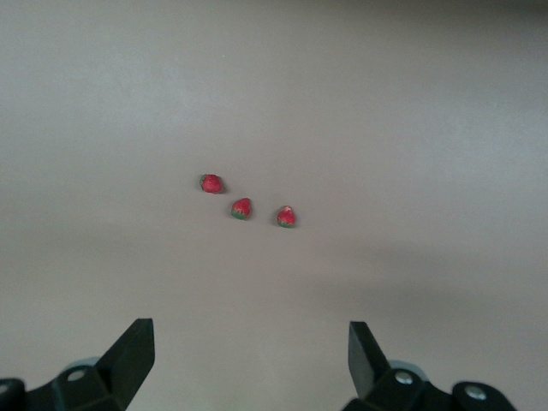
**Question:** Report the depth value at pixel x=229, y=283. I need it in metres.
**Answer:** approximately 0.608 metres

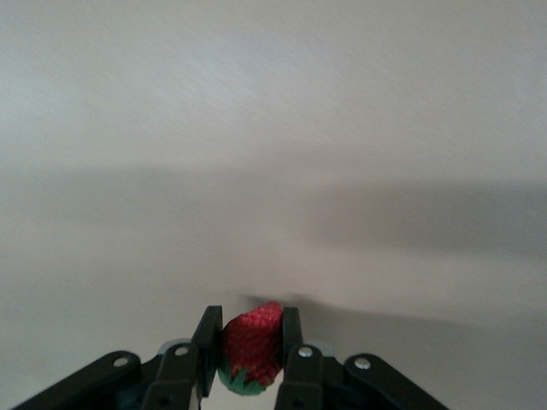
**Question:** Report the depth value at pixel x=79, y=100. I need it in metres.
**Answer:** approximately 0.181 metres

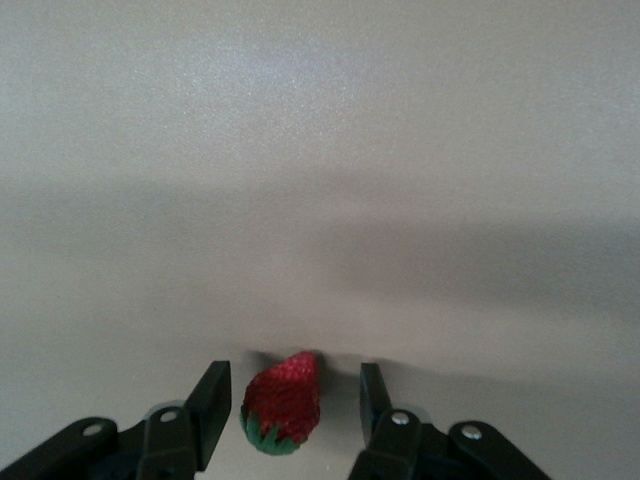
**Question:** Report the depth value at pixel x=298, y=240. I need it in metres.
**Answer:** approximately 0.157 metres

